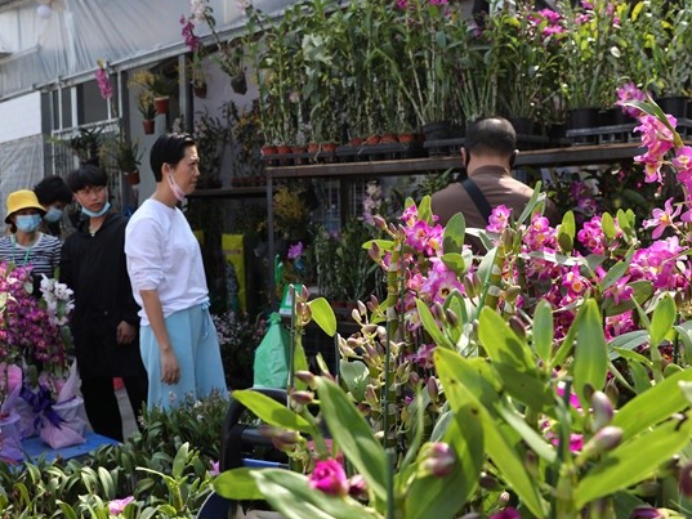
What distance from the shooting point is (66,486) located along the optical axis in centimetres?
182

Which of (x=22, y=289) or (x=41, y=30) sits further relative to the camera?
(x=41, y=30)

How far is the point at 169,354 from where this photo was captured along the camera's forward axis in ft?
11.1

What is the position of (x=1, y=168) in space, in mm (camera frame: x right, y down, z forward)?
(-3599, -960, 8901)

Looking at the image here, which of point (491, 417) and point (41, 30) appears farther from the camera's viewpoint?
point (41, 30)

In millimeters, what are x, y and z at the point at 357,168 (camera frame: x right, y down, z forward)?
(57, -464, 4432)

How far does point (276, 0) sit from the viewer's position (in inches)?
225

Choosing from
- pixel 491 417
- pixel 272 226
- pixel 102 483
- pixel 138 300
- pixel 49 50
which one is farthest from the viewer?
pixel 49 50

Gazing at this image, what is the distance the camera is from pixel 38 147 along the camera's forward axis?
827cm

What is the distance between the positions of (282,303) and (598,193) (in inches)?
67.9

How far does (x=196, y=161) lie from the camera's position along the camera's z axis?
141 inches

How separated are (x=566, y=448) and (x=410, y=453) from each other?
123mm

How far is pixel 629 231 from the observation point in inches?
41.6

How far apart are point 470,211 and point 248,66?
13.4 ft

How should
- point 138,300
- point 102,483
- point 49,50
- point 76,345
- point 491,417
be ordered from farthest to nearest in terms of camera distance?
point 49,50, point 76,345, point 138,300, point 102,483, point 491,417

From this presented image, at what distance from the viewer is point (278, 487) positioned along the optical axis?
524 millimetres

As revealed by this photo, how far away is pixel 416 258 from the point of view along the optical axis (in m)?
1.02

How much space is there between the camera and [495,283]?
876mm

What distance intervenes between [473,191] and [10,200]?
292 centimetres

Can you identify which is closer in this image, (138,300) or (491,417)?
(491,417)

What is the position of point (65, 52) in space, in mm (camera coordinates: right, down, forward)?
(-2617, -1933, 7991)

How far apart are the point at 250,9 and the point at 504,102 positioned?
224cm

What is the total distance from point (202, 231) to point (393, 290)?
6254 mm
